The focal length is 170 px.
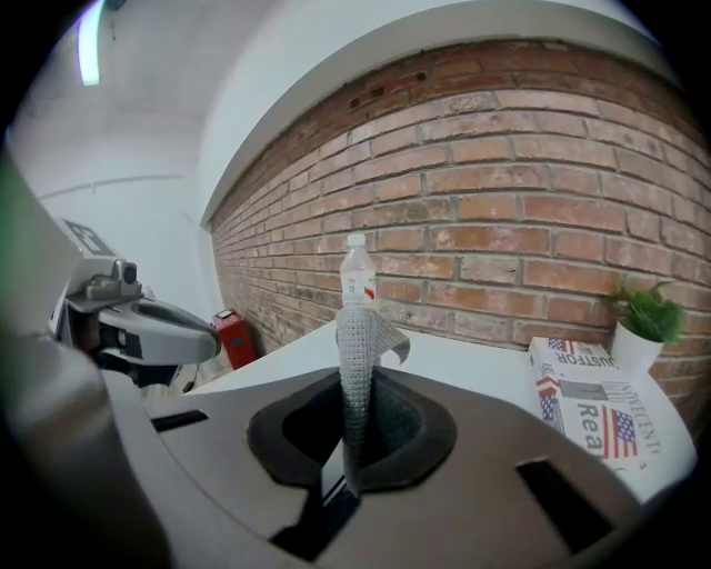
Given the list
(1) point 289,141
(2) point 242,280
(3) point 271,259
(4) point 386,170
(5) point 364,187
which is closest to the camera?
(4) point 386,170

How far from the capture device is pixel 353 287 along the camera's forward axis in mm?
296

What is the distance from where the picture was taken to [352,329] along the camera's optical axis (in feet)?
0.285

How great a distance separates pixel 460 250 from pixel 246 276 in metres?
1.229

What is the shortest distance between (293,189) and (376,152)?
35.0 cm

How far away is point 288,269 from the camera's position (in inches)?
26.47

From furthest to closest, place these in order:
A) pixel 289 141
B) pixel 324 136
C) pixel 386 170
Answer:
pixel 289 141 > pixel 324 136 > pixel 386 170

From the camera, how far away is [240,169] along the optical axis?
2.317 ft

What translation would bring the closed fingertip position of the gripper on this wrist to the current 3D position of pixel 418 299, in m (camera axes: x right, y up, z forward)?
(0.147, 0.016, 0.262)

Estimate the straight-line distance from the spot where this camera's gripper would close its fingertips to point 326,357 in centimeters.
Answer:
23.8

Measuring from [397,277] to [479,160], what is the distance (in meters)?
0.302

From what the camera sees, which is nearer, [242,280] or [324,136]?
[324,136]

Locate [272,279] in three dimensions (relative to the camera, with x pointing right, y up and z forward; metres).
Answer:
(-0.419, 0.019, 0.783)

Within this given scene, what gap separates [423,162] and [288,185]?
507 millimetres

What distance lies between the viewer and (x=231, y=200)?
101.9 cm

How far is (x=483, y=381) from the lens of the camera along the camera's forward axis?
0.208m

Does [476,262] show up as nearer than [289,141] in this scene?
Yes

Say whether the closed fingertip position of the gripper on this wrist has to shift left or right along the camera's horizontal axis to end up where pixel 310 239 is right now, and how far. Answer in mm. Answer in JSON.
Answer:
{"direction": "left", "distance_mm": 151}

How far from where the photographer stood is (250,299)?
108.6 centimetres

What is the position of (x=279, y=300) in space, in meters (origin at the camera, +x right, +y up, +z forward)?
(-0.383, -0.085, 0.783)

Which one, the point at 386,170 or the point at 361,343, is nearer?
the point at 361,343

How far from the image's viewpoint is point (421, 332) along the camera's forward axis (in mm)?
378

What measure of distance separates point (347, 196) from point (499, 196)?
0.354 meters

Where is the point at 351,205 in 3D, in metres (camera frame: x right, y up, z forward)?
(-0.014, 0.209, 0.422)

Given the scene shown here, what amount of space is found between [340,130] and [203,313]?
8.506 ft

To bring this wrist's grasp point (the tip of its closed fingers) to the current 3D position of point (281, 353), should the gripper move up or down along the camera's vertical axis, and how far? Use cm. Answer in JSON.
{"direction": "down", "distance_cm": 9.8}

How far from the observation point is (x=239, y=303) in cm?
132.9
